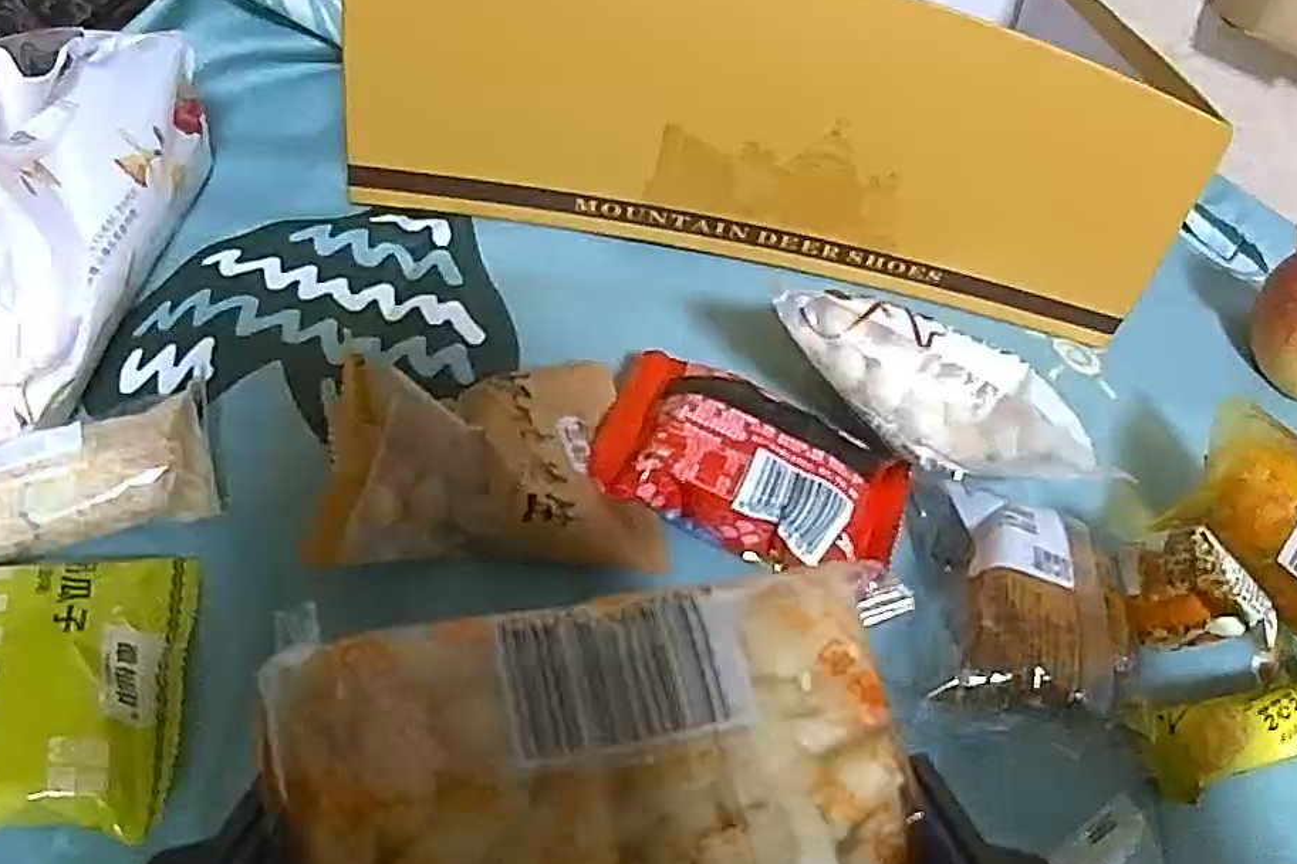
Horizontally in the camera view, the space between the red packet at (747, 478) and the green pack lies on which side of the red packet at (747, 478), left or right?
Left
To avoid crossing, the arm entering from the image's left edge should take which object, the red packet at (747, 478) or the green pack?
The green pack
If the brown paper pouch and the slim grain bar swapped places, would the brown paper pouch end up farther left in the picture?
Yes
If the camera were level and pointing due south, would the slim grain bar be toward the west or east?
East
